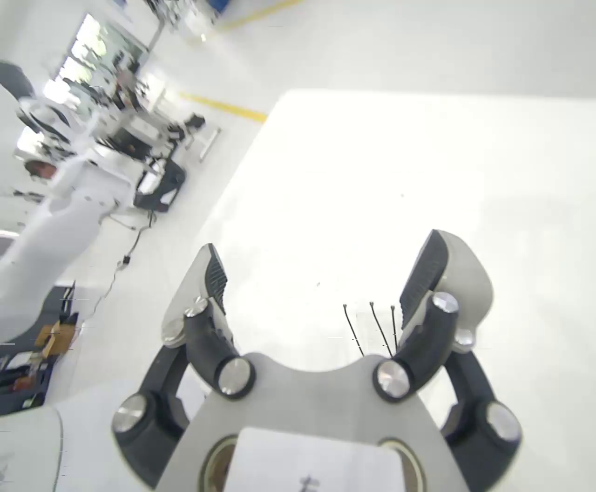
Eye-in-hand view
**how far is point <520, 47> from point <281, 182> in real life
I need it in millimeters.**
1286 millimeters

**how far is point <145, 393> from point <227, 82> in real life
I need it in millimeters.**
3540 millimeters

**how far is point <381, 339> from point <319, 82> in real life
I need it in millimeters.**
1935 millimeters

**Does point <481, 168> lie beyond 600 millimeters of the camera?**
no

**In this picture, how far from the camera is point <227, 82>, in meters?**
2.752 meters

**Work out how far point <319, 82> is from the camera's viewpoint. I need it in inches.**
65.8 inches

